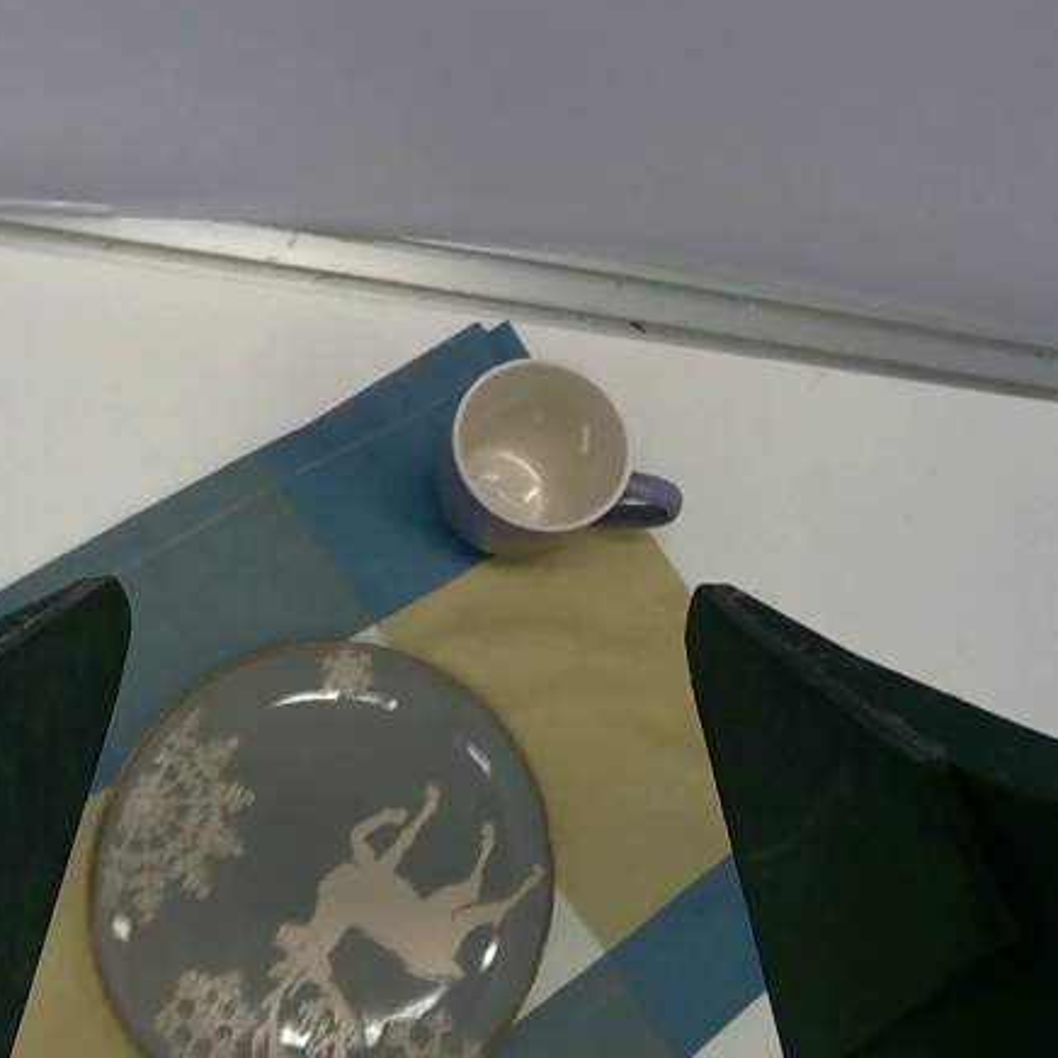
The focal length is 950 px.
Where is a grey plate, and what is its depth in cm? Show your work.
Position in the image: (323, 874)
Edge pixels: (98, 850), (549, 850)
Span in pixels = 549 - 98 = 451 px
Physical span: about 21.0 cm
Depth = focal length * physical span / span in pixels = 950 * 21.0 / 451 = 44.2 cm
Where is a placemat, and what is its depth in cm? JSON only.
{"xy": [314, 542], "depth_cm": 48.9}
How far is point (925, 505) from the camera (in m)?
0.559
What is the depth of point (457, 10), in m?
0.368
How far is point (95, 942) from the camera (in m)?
0.421
